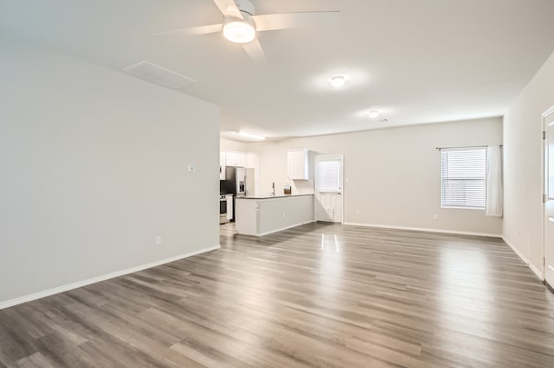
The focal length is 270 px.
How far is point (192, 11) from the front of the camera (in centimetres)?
239

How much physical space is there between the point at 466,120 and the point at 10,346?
8331 mm

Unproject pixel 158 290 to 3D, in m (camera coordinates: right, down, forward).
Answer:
(-1.38, 1.24, 3.14)

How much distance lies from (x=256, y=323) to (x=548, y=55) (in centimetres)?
445

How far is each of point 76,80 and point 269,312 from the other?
137 inches

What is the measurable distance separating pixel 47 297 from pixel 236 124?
4980mm

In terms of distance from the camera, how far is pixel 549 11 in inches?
93.6

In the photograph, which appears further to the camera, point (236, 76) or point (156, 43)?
point (236, 76)

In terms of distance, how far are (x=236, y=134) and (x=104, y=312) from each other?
6.01 metres

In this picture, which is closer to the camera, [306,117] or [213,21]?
[213,21]

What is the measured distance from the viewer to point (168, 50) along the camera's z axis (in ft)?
10.2

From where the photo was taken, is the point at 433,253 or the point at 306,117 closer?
the point at 433,253

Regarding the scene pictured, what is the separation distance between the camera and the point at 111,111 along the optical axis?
11.8 ft

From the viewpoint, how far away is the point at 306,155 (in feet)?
27.6

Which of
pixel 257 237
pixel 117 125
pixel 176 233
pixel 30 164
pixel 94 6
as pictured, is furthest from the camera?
pixel 257 237

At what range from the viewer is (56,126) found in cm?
311

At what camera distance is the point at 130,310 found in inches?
104

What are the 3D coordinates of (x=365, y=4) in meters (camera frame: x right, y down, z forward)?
(0.74, -1.51, 2.30)

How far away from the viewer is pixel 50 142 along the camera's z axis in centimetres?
306

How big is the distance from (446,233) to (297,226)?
3699 mm

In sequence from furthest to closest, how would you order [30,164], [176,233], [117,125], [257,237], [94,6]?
[257,237], [176,233], [117,125], [30,164], [94,6]

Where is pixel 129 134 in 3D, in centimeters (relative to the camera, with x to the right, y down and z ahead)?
(-205, -69, 379)

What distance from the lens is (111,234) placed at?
358 centimetres
